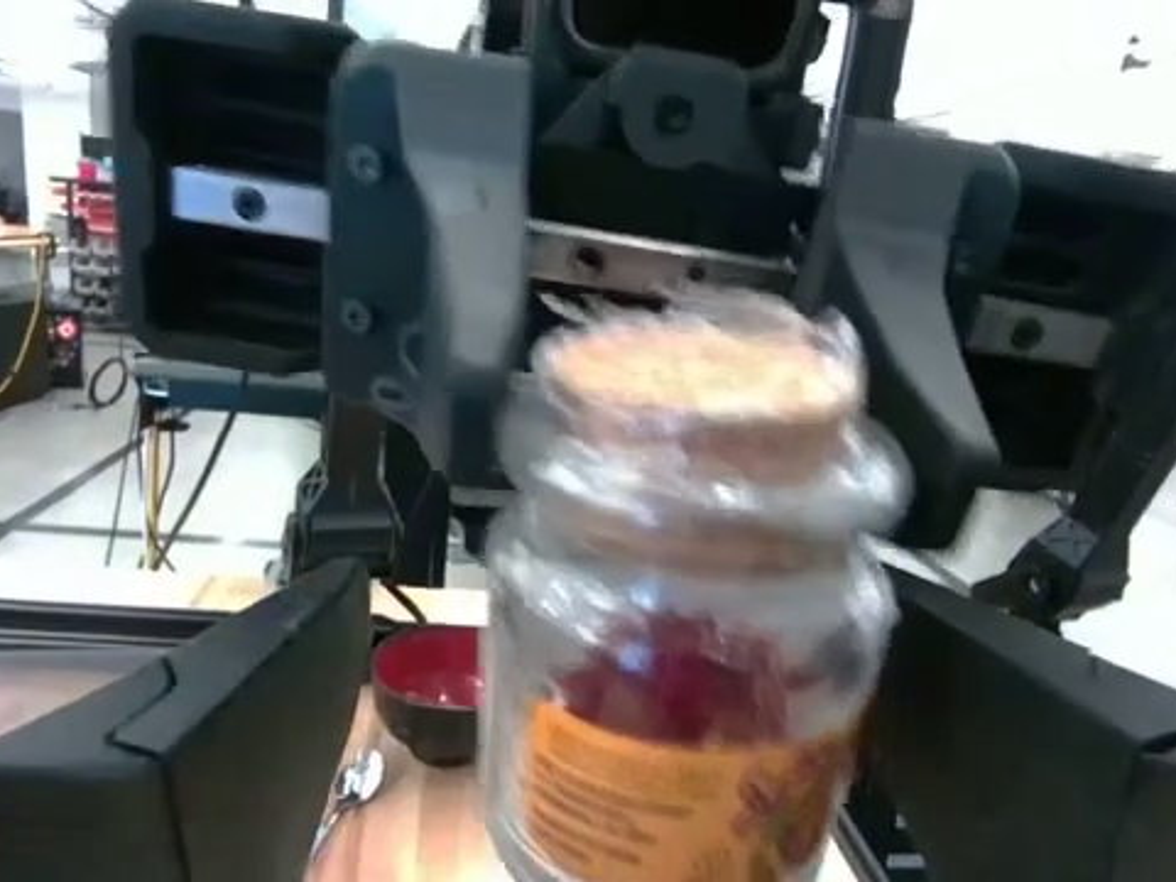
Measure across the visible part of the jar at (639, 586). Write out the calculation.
Real size ≈ 3.9 cm
Endpoints: (491, 580), (890, 598)
Size in the image = √((890 - 491)² + (598 - 580)²) = 399 px
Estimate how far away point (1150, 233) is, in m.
0.137
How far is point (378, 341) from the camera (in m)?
0.132
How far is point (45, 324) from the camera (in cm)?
480.1
